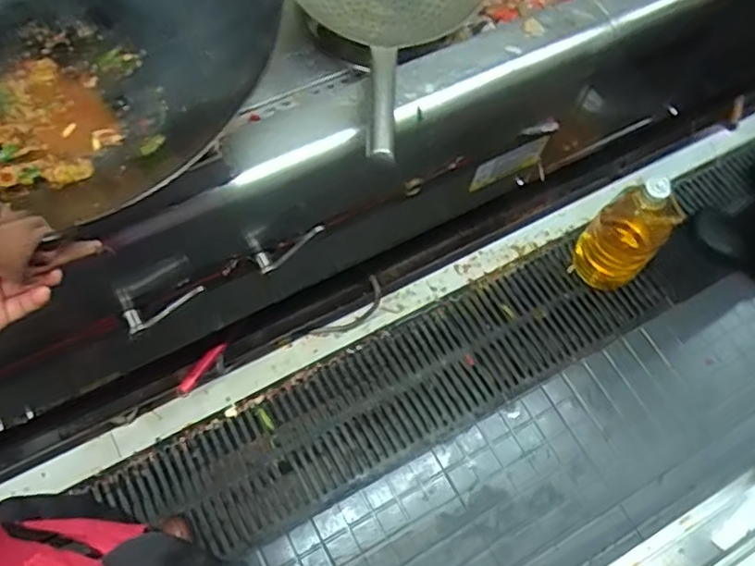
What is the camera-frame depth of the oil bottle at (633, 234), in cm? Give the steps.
Edges: (670, 183), (582, 280)
True size parallel to the image plane: about 30.9 cm
Size in the image = sqrt((670 - 582)^2 + (280 - 183)^2) = 131 px
Focal length: about 640 px
Depth = focal length * true size / size in the image = 640 * 30.9 / 131 = 151.0 cm
